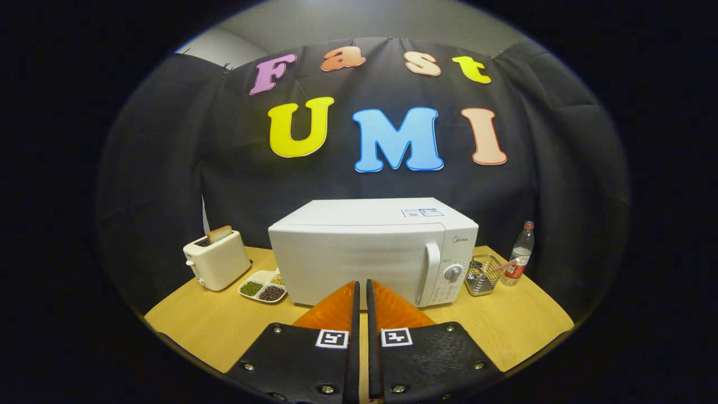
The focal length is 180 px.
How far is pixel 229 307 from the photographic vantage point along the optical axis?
0.325m

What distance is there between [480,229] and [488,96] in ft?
2.423

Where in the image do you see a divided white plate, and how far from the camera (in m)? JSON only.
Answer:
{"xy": [262, 289], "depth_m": 0.424}

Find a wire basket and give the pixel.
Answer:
(482, 275)

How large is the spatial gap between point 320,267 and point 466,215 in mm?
616

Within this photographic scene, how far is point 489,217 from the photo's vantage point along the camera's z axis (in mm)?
647

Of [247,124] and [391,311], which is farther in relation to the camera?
[247,124]

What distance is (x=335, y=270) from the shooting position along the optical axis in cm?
32.5

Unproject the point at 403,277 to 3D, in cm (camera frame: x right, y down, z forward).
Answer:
(7.7, 15.0, 32.5)

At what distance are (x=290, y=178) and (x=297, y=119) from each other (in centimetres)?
31.1

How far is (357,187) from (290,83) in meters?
0.715

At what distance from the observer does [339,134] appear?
69.7 cm

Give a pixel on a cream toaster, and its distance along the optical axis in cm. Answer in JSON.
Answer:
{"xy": [216, 259], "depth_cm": 39.4}

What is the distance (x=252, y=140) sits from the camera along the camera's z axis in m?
0.700

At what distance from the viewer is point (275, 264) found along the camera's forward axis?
1.930 feet

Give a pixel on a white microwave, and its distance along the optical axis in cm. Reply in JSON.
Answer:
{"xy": [369, 252], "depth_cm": 31.0}

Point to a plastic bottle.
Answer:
(518,260)

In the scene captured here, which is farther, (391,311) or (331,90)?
(331,90)

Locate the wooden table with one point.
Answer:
(197, 325)

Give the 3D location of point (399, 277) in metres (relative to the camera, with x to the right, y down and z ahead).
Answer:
(0.069, 0.150, 0.325)

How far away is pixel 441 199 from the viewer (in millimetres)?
692

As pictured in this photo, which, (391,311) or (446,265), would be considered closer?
(391,311)

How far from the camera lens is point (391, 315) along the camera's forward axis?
0.094 meters
